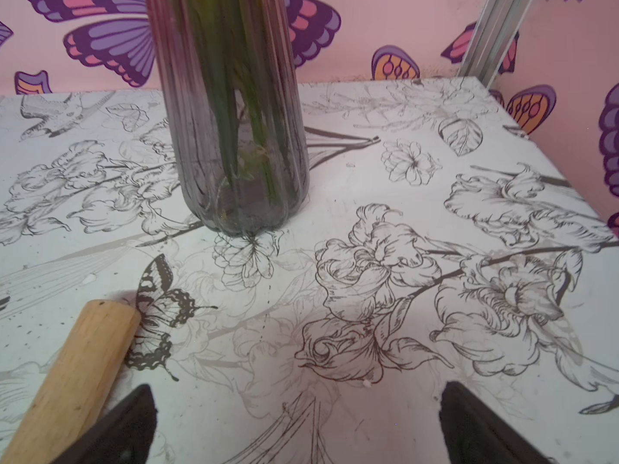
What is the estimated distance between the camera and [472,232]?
0.807ft

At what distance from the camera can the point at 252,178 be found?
7.57 inches

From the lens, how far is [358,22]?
38.2 centimetres

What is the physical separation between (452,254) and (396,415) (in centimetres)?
12.1

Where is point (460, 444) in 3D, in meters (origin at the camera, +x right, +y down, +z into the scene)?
(0.045, 0.059, 0.089)

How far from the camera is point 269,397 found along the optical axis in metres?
0.167

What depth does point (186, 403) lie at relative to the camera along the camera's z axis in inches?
6.44

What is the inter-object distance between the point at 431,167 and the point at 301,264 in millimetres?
166

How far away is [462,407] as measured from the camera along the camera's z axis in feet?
0.289

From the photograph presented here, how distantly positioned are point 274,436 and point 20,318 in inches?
7.32

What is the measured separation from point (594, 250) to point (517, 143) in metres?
0.131

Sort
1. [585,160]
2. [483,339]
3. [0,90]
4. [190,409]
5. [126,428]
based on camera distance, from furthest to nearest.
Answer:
[0,90] → [585,160] → [483,339] → [190,409] → [126,428]

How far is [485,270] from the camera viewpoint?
22.4 cm

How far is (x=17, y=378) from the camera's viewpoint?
168 millimetres

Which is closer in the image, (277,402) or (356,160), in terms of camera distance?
(277,402)

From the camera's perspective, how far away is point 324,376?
0.575 ft

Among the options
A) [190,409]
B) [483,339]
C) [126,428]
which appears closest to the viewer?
[126,428]

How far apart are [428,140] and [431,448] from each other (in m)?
0.265

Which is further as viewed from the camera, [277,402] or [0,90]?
[0,90]

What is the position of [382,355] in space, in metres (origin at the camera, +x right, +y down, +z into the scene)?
(0.046, 0.072, 0.184)

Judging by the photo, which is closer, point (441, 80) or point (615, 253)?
point (615, 253)

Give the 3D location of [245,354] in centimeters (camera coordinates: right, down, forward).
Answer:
(-4.0, 7.1, 18.1)

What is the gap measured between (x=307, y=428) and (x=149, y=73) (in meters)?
0.441
